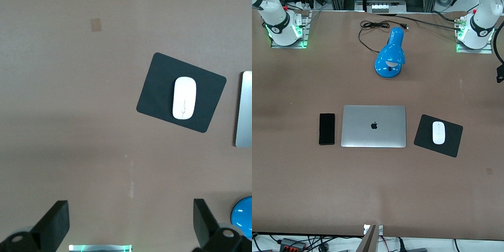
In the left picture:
(1) How far is the mouse located at 184,98 from the tool's pointing line, up or down, in the wrist camera image?
A. down: 95mm
B. up: 95mm
Solution: B. up: 95mm
(2) If the end effector travels 250mm straight along where it's pointed, does it stop short of the mouse located at 184,98?
A. Yes
B. No
Solution: A. Yes
(3) Which way should I jog the tool to line it up with the mouse located at 184,98, left or right?
A. right
B. left
Solution: A. right
